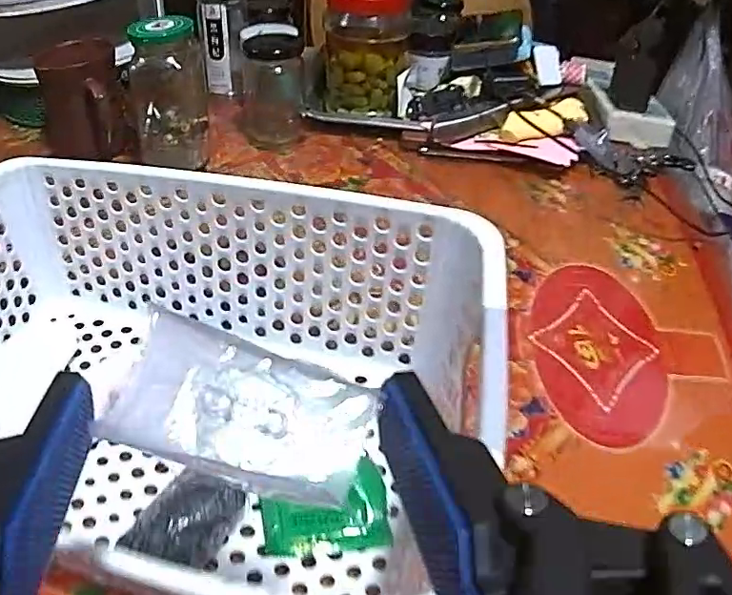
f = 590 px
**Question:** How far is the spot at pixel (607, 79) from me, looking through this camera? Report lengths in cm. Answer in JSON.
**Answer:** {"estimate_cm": 70.2}

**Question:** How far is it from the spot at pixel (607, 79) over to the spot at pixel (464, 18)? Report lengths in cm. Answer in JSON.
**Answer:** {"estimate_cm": 21.8}

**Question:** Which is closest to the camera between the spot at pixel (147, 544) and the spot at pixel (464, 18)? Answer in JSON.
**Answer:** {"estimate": "spot at pixel (147, 544)"}

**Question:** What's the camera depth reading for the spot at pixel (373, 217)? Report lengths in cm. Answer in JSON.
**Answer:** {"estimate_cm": 30.8}

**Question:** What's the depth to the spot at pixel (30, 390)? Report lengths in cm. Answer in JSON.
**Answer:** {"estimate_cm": 32.4}

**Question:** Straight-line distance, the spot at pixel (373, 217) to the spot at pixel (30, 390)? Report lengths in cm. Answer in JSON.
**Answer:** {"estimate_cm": 23.6}

